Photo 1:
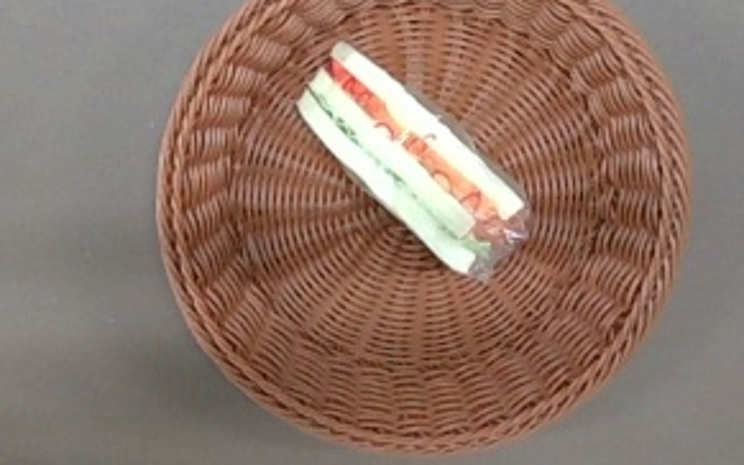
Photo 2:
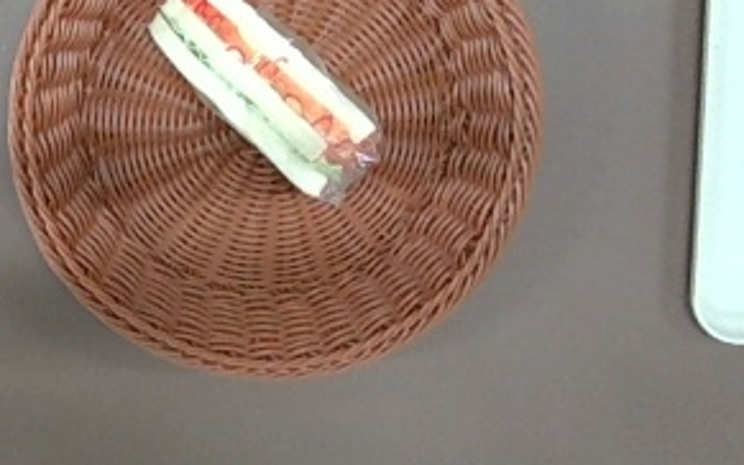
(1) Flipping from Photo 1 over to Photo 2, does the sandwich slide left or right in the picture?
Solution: left
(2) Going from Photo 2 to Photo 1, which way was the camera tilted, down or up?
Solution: up
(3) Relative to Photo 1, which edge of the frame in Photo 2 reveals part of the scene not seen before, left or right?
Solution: right
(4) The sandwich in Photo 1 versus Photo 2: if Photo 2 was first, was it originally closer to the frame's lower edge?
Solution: no
